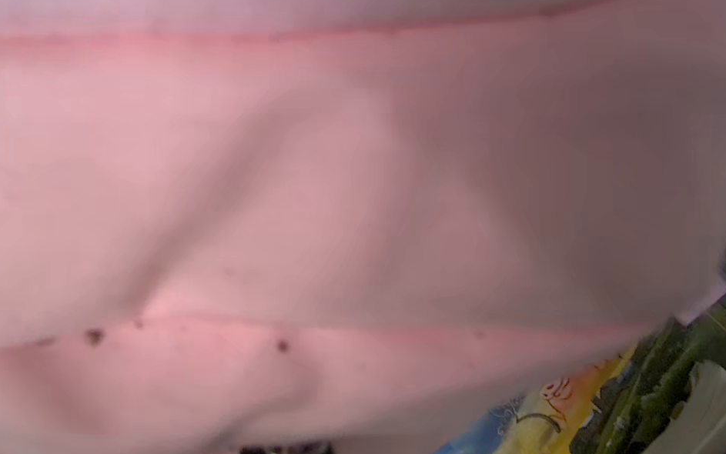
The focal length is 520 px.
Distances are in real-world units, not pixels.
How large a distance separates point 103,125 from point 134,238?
1.2cm

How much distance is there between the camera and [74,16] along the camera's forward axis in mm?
49

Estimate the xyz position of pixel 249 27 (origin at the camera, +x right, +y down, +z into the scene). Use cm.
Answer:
(-1.2, -2.0, 5.2)

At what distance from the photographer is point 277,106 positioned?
0.053m

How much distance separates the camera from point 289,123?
54 mm

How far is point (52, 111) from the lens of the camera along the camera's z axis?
50 millimetres

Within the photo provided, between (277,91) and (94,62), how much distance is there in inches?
0.78

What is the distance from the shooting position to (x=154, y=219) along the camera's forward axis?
0.055m

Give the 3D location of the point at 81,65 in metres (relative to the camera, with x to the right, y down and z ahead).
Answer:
(-0.030, -0.016, 0.050)

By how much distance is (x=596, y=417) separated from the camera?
267mm

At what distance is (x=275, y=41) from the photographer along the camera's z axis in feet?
0.172

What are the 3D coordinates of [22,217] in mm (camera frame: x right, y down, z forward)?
(-38, -1, 53)

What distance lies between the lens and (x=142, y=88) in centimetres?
5.1

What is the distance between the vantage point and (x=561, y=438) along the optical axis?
10.36 inches
